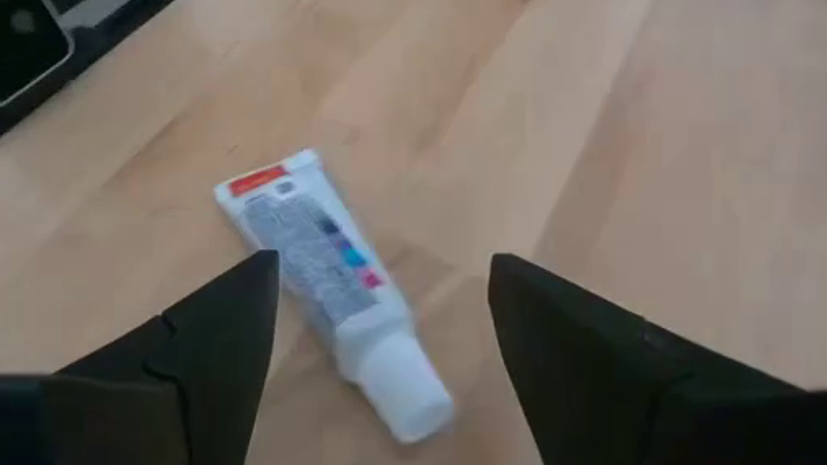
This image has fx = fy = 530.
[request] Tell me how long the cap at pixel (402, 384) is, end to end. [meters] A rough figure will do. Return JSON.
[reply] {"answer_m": 0.02}
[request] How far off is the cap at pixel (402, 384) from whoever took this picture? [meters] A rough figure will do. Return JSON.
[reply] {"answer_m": 0.12}
